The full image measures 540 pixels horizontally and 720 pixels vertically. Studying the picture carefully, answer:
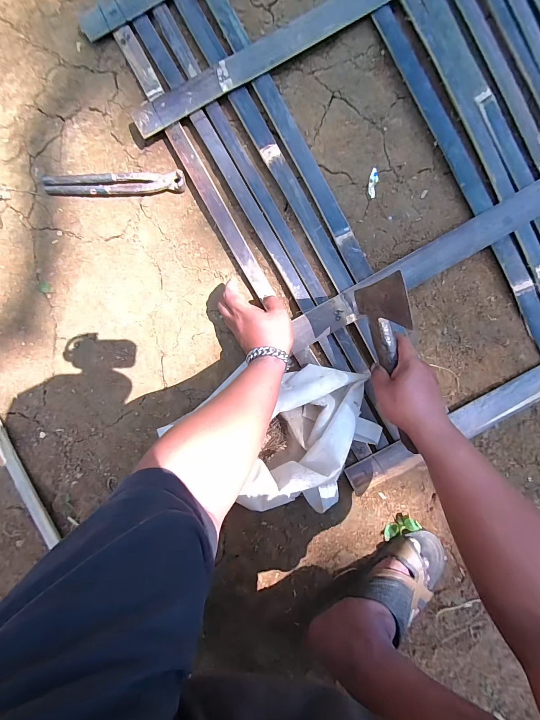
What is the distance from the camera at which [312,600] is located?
0.539 meters

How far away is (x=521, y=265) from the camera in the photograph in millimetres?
516

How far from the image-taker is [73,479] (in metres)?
0.535

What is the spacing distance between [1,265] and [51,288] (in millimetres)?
88

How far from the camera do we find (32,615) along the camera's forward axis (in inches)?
5.89

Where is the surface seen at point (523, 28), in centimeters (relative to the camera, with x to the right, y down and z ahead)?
(40.8, -53.3, 49.8)

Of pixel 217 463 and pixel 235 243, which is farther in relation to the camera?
pixel 235 243

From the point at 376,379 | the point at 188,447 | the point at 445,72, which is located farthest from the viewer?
the point at 445,72

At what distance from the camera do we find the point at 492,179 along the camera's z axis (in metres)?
0.506

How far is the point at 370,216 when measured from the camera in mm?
524

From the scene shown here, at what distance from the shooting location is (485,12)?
497 mm

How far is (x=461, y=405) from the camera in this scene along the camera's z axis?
54.1 centimetres

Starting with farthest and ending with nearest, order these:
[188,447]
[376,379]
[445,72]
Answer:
1. [445,72]
2. [376,379]
3. [188,447]

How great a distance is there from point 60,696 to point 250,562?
478 mm

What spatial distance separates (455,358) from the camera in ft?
1.780

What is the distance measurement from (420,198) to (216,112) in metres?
0.361

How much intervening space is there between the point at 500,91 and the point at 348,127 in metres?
0.250

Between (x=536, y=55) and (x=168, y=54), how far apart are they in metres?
0.594

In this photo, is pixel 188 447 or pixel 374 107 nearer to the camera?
pixel 188 447

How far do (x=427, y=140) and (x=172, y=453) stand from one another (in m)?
0.616

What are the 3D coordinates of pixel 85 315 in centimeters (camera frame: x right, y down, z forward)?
(-31.0, -7.5, 52.1)

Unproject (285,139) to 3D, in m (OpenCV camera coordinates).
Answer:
(0.025, -0.354, 0.497)
